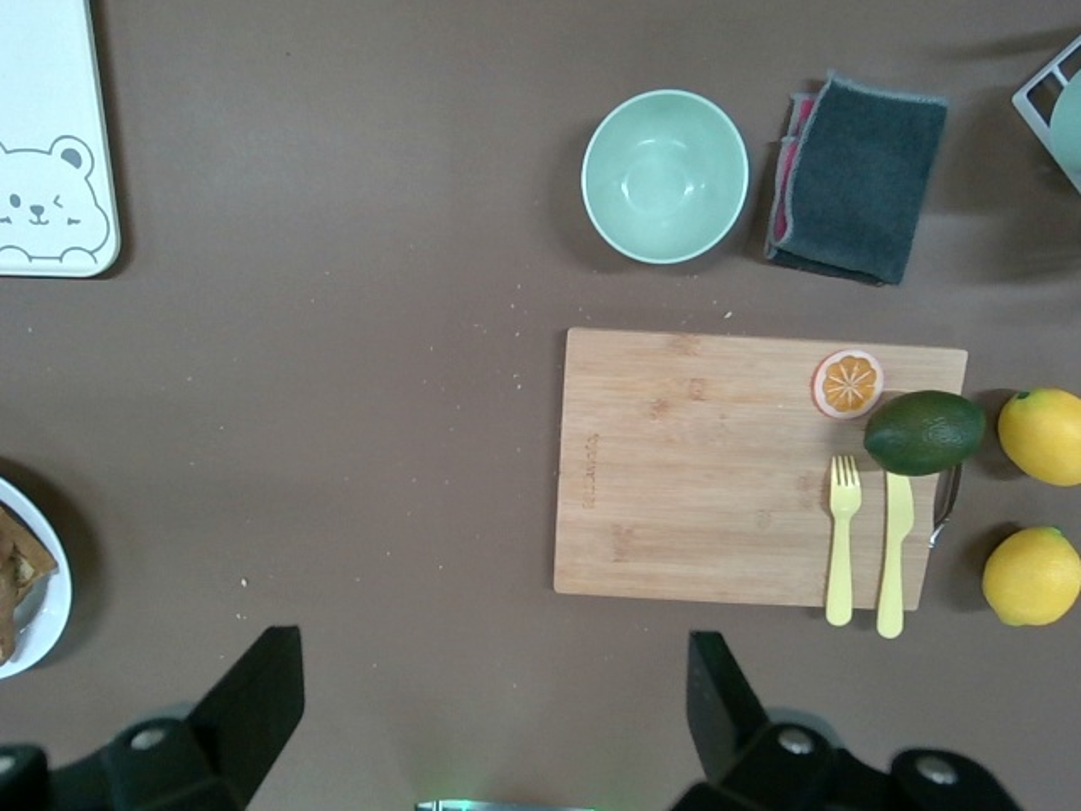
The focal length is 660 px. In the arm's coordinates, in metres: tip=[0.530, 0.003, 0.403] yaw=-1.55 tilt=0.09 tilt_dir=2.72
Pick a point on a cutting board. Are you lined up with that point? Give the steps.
Cutting board: at (696, 440)
Where the gripper would land: (546, 383)
Gap right in the picture ~ 0.127 m
Gap up in the picture ~ -0.047 m
Picture right, in the arm's axes = (cos(yaw), sin(yaw)) = (cos(-1.55), sin(-1.55)) = (0.021, -1.000)
Picture up, in the arm's axes = (-sin(yaw), cos(yaw)) = (1.000, 0.021)
Move = gap right * picture right + gap up * picture up = 0.127 * (0.021, -1.000) + (-0.047) * (1.000, 0.021) = (-0.044, -0.128) m
Target = tip + move = (0.530, 0.003) + (-0.044, -0.128) = (0.486, -0.125) m
Distance to move = sqrt((-0.044)**2 + (-0.128)**2) = 0.135 m
Lined up (within 0.02 m)? 0.135 >= 0.02, so no
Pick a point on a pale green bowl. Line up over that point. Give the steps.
Pale green bowl: at (666, 173)
Where the gripper would land: (546, 383)
Gap right in the picture ~ 0.094 m
Gap up in the picture ~ 0.167 m
Picture right, in the arm's axes = (cos(yaw), sin(yaw)) = (cos(-1.55), sin(-1.55)) = (0.021, -1.000)
Picture up, in the arm's axes = (-sin(yaw), cos(yaw)) = (1.000, 0.021)
Move = gap right * picture right + gap up * picture up = 0.094 * (0.021, -1.000) + 0.167 * (1.000, 0.021) = (0.169, -0.090) m
Target = tip + move = (0.530, 0.003) + (0.169, -0.090) = (0.699, -0.087) m
Distance to move = sqrt(0.169**2 + (-0.090)**2) = 0.191 m
Lined up already (within 0.02 m)? 0.191 >= 0.02, so no
